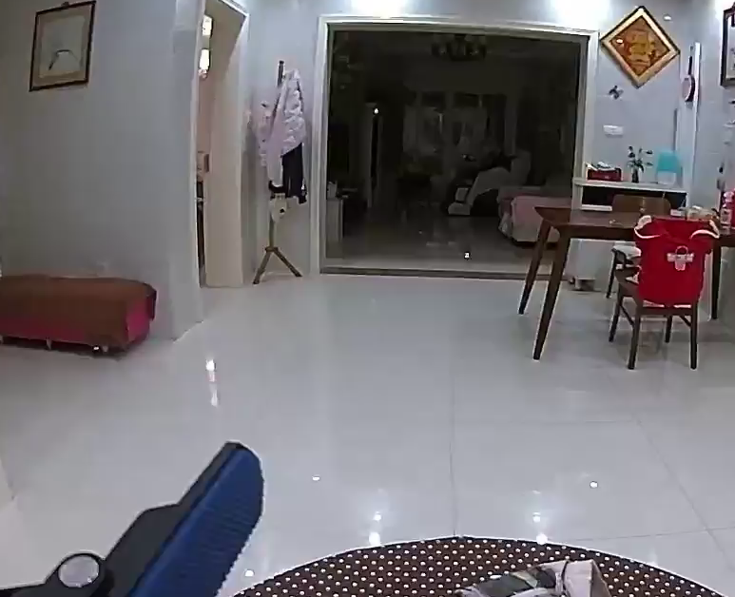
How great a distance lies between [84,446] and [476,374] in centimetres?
182.9

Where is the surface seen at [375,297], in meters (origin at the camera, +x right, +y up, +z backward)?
(0.053, 0.010, -4.176)

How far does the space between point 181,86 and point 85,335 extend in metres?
1.47

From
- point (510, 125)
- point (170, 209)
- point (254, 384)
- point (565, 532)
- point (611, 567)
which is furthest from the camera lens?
point (510, 125)

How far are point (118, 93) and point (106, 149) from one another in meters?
0.32

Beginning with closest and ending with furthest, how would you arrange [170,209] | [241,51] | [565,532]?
[565,532] < [170,209] < [241,51]

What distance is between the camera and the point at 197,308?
356.4cm

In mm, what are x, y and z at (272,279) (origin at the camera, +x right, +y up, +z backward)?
(-769, 151, -4700)

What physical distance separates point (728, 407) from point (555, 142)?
3.37 m

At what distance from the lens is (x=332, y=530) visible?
1.66 meters

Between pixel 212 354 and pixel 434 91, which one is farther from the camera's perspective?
pixel 434 91

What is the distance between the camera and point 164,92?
3040 mm

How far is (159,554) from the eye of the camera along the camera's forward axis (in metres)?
0.09

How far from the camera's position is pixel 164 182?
314.2 centimetres

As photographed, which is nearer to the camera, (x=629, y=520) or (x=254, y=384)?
(x=629, y=520)

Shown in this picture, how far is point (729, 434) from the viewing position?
6.648 ft

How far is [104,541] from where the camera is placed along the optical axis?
1.55 m

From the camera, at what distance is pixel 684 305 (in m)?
2.65

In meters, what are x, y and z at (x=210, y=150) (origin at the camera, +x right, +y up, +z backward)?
(-1.180, 1.050, -4.121)

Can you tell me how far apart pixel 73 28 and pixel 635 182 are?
4.18 metres

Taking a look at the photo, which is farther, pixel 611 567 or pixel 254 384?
pixel 254 384

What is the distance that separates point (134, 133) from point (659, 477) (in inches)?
122.07

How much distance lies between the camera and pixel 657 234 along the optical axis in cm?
257.3
